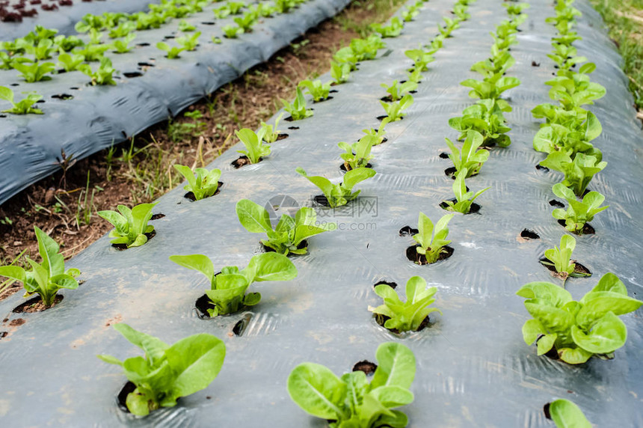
the green leaf at pixel [317, 390] width (m)	0.056
